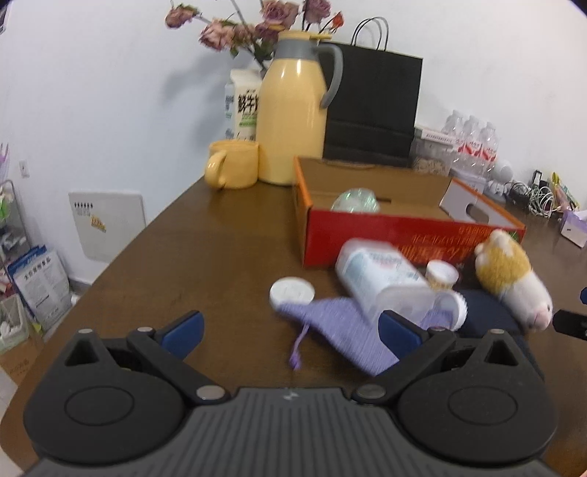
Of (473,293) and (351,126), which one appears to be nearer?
(473,293)

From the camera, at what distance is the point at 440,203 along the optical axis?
1.655ft

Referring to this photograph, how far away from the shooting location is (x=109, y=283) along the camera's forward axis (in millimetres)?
244

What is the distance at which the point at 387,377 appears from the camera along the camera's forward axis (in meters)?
0.066

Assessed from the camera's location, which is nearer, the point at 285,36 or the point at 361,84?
the point at 285,36

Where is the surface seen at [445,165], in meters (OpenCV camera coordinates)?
(0.389, -0.202, 0.594)

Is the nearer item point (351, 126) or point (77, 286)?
point (351, 126)

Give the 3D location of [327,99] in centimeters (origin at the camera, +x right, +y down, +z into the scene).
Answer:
(6.5, -26.4, 44.5)

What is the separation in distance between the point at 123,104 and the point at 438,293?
97.2 centimetres

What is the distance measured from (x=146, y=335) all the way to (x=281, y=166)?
1.503 feet

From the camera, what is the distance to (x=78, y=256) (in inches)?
40.71

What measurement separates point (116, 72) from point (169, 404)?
1001 millimetres

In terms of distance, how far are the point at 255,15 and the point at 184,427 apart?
831 millimetres

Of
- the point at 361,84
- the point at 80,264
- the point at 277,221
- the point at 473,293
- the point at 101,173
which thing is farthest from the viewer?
the point at 80,264

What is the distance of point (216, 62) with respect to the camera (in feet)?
2.048

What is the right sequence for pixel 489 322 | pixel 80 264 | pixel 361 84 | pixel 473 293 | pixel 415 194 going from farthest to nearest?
pixel 80 264 → pixel 361 84 → pixel 415 194 → pixel 473 293 → pixel 489 322

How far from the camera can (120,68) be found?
2.041ft

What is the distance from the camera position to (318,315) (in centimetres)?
20.5

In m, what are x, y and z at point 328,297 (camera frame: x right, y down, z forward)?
(0.035, 0.051, 0.260)

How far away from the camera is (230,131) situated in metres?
0.569

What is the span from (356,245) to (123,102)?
34.79 inches

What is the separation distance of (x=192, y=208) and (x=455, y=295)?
0.379 metres

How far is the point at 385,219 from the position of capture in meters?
0.264
